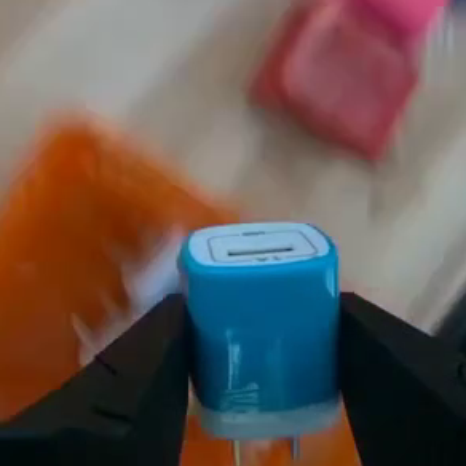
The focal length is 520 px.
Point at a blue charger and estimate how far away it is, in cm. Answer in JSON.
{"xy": [257, 265], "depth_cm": 8.4}
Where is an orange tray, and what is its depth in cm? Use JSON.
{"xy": [94, 203], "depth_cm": 19.2}
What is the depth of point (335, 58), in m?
0.190
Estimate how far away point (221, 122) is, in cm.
20.6
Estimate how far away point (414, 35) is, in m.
0.195
